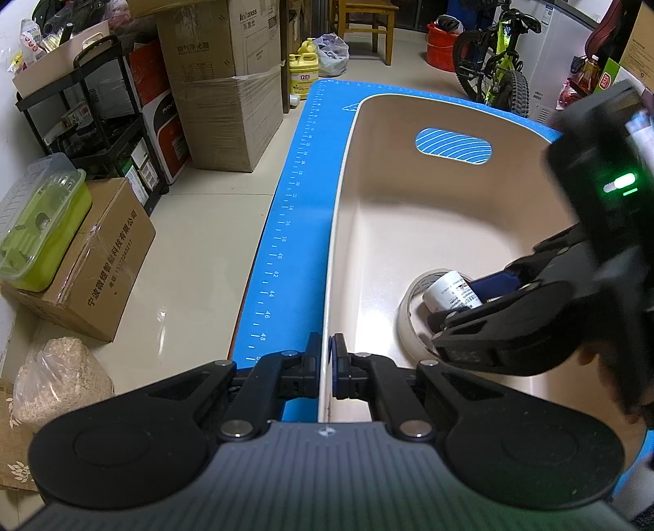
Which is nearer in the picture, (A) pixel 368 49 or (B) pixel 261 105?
(B) pixel 261 105

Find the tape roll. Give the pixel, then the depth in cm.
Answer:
[411, 303], 24.5 cm

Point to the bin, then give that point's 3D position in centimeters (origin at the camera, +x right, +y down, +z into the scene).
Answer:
[408, 221], at (8.5, -5.0, 31.0)

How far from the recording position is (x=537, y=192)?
248 mm

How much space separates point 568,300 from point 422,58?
8.055ft

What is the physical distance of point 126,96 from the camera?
65.5 cm

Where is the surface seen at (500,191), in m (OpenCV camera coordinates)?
(0.188, -0.084, 0.288)

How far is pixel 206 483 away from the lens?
4.0cm

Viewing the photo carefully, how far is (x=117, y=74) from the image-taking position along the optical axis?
1.922 ft

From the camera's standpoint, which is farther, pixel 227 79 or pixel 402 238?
pixel 227 79

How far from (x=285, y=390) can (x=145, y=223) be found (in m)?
0.896

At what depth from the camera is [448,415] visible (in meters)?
0.064

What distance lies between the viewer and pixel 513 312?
12.6cm

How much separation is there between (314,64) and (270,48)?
0.423 m

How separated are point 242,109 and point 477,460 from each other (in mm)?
976

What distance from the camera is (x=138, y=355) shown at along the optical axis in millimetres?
654

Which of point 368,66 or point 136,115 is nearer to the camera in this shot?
point 136,115

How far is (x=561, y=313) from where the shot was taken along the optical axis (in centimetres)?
9.7

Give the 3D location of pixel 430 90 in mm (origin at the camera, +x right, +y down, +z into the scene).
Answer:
(605, -1045, 1499)
